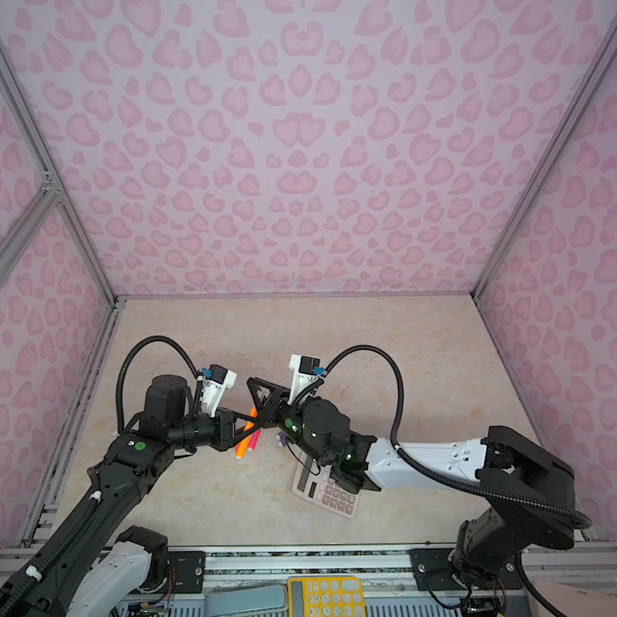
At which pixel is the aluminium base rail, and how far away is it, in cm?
(182, 567), 74.9 cm
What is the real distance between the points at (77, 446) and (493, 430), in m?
0.895
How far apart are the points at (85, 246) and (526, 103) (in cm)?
114.2
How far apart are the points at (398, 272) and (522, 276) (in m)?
0.331
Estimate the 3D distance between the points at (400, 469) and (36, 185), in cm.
98.6
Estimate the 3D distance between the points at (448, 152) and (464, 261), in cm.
37.6
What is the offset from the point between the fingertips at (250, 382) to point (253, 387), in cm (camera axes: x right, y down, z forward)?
0.6, 1.0, -0.2
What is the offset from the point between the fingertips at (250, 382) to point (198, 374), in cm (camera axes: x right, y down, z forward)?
-8.7, -2.5, -7.4
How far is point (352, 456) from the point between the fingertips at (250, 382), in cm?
24.1
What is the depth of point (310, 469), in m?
0.851
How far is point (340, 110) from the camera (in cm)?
85.9
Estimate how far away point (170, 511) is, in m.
0.830
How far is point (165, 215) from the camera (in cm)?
104.9
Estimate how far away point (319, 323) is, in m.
1.166
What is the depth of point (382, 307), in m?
1.208
